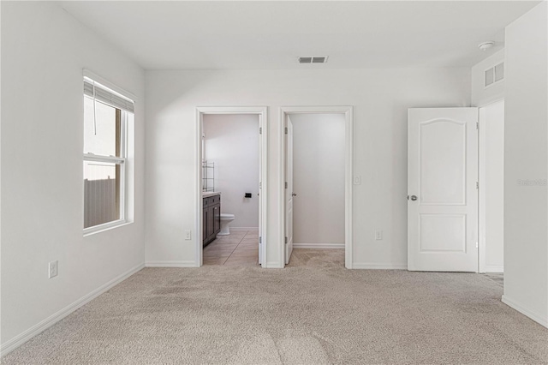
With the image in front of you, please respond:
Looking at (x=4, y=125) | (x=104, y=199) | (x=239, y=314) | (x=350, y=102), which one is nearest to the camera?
(x=4, y=125)

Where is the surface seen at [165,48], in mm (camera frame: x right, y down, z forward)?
(-1144, -1416, 3559)

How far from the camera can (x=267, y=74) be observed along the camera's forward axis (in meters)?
4.23

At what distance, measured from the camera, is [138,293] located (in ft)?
10.7

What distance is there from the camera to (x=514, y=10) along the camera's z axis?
2727 mm

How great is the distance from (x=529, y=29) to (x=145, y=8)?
3135 millimetres

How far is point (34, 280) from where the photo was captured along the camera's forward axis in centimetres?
239

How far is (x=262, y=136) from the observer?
4.24m

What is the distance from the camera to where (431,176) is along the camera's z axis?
13.2 ft

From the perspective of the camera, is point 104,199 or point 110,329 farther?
point 104,199

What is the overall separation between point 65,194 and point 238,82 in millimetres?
2378

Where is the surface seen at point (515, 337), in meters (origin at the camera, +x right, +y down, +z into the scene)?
(1.69, 1.08, 2.36)

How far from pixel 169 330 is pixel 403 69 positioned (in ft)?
12.5

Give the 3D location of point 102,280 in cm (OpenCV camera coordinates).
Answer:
(-167, 95, 328)

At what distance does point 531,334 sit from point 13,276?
11.7ft

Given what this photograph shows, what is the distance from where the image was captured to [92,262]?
3.12m

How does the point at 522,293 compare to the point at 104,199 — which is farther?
the point at 104,199

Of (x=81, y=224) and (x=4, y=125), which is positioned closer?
(x=4, y=125)

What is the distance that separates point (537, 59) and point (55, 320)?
429 centimetres

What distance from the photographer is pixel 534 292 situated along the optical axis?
8.73 feet

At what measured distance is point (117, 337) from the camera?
2.35 m

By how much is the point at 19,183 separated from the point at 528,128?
3.84 meters

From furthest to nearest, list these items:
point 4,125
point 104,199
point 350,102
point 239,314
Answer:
point 350,102
point 104,199
point 239,314
point 4,125
